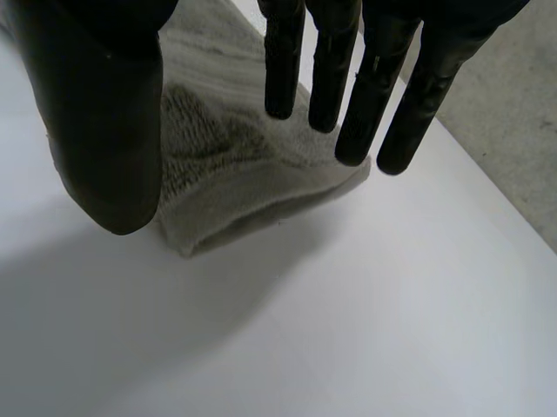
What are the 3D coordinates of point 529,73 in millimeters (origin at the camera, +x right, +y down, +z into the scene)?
(372, -194, 498)

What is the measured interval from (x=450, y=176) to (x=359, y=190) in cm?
20.4

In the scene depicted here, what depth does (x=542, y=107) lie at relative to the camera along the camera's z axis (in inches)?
19.70

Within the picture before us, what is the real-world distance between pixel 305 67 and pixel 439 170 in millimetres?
224

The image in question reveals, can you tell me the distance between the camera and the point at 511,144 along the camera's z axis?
537mm

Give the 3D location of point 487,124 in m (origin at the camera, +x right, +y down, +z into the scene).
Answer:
(0.342, -0.131, 0.547)

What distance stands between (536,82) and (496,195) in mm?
173

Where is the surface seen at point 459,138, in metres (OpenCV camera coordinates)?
(0.310, -0.114, 0.576)

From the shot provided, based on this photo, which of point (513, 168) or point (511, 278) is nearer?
point (511, 278)

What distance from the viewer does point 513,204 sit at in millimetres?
557

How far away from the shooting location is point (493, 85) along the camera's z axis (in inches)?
20.75

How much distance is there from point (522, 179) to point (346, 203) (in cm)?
39.0

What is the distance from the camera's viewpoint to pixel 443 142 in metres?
0.527

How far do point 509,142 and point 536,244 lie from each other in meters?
0.164

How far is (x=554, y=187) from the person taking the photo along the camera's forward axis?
521 millimetres

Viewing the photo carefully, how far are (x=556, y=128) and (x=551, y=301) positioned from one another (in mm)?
251

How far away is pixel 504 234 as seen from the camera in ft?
1.557

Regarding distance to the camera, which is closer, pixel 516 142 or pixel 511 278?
pixel 511 278

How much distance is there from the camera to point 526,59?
49.5cm

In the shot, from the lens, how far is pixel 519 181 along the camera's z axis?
54.5cm
